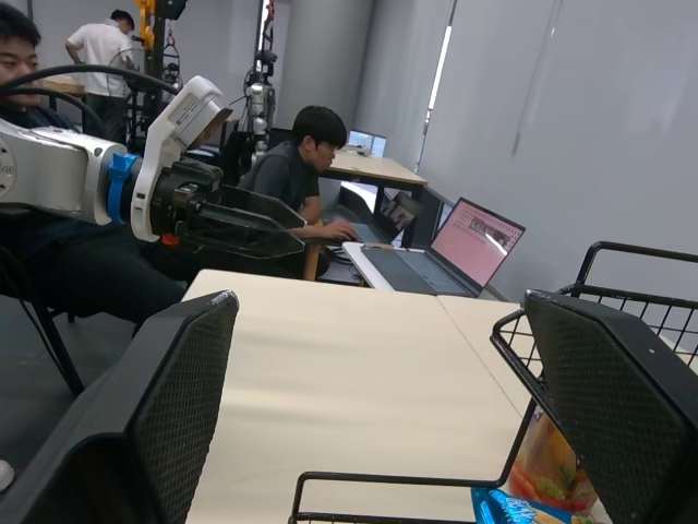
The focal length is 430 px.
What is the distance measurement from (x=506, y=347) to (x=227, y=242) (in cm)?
20.1

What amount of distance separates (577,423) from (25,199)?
355 mm

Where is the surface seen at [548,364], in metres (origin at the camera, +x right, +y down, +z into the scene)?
(0.043, 0.022, 0.094)

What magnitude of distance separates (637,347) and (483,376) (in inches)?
19.01

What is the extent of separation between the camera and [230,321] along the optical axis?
99mm

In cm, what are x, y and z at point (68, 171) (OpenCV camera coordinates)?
(-20.2, -6.5, 29.8)

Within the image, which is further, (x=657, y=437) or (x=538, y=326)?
(x=538, y=326)

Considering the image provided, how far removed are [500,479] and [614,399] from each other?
0.204 metres

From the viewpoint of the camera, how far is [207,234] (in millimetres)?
309

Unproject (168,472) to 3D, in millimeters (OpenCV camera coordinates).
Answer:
(-29, 32, 65)

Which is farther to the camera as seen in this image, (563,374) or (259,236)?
(259,236)

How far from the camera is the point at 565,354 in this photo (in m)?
0.087

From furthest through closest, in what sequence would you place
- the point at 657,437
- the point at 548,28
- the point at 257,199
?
the point at 548,28 > the point at 257,199 > the point at 657,437

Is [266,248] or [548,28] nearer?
[266,248]

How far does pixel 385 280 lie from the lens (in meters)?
1.084

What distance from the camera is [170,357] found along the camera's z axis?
68mm

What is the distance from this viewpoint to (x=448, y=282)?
1146 millimetres

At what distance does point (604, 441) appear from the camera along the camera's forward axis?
7.4cm

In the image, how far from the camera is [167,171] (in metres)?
0.308

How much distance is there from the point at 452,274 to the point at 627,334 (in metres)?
1.156

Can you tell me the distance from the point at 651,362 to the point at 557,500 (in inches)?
11.62

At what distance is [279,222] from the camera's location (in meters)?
0.351

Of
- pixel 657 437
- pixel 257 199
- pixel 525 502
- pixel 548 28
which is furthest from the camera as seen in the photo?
pixel 548 28
